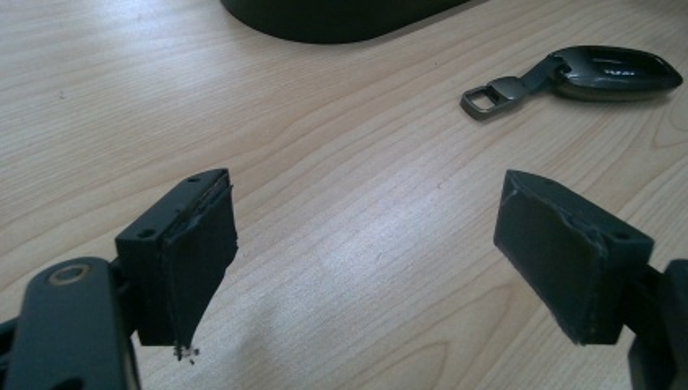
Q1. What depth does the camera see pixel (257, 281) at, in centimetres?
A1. Roughly 13.9 cm

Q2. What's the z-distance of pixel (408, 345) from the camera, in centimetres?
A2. Roughly 13.1 cm

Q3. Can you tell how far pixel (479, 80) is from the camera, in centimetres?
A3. Roughly 22.4 cm

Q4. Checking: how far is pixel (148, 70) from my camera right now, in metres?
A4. Roughly 0.200 m

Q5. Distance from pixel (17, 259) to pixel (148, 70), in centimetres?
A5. Roughly 11.7 cm

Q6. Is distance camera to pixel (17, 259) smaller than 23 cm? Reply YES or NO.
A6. YES

